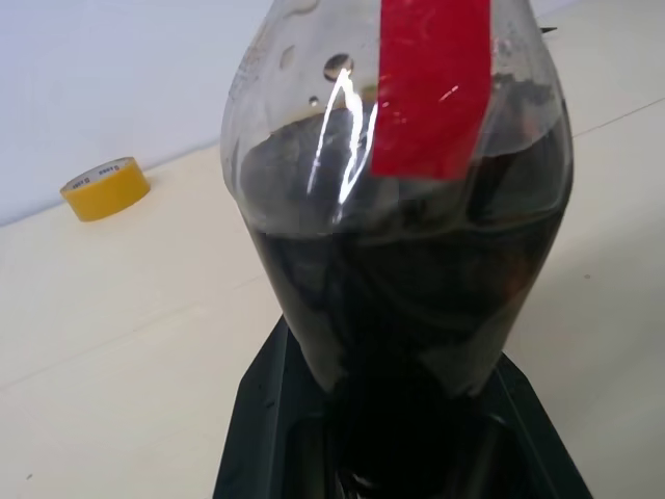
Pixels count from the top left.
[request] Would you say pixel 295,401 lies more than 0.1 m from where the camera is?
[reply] no
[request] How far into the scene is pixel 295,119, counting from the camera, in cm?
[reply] 6.6
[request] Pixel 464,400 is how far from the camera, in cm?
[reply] 6.4
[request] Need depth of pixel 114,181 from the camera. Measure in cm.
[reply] 46.5
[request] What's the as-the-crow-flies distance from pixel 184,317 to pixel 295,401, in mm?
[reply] 221
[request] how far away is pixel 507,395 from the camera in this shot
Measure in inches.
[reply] 2.6
